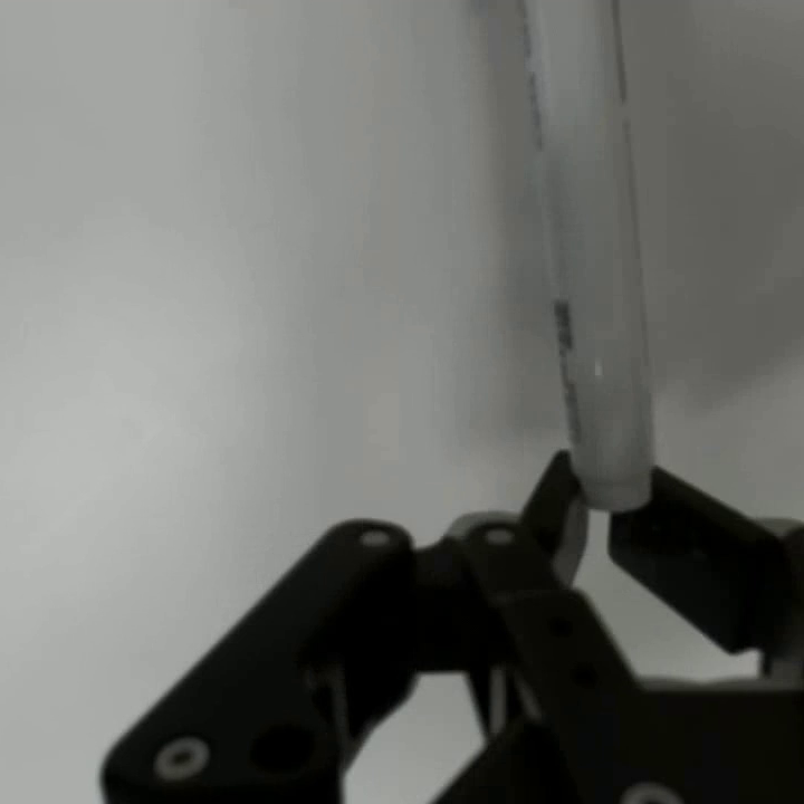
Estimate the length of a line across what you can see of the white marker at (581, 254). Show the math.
Actual span ~ 1.6 cm
Opposite edges: (548, 257), (639, 249)
Apparent span = sqrt((639 - 548)**2 + (257 - 249)**2) = 91 px
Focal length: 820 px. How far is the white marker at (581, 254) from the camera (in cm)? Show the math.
Depth = focal length * actual span / apparent span = 820 * 1.6 / 91 = 14.4 cm
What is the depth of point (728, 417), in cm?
18.8
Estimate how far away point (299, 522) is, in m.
0.21
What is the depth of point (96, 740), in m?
0.25
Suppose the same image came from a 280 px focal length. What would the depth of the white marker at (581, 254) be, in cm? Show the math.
Depth = focal length * actual span / apparent span = 280 * 1.6 / 91 = 4.9 cm
